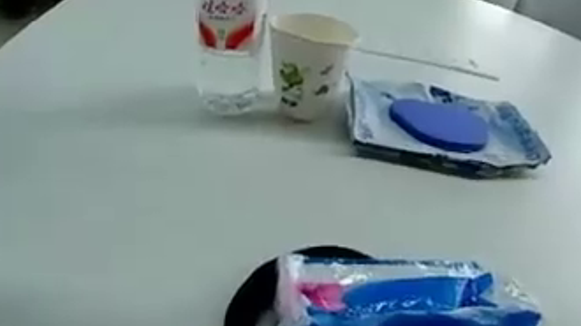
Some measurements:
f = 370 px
The crinkly blue-and-white plastic packet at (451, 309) doesn't move, so does the red-and-white label have to travel farther from the camera or closer to the camera to get to it?

closer

The crinkly blue-and-white plastic packet doesn't move. Which way, right or left, does the red-and-white label need to travel in the image to reach it?

right

Considering only width, is the white paper cup too wide to pass between fingers opened to 3.7 cm? (yes/no)

yes

depth check: moving the crinkly blue-and-white plastic packet to the white paper cup, does it go closer to the camera or farther from it?

farther

To get to the crinkly blue-and-white plastic packet, must the white paper cup move right or left in the picture?

right

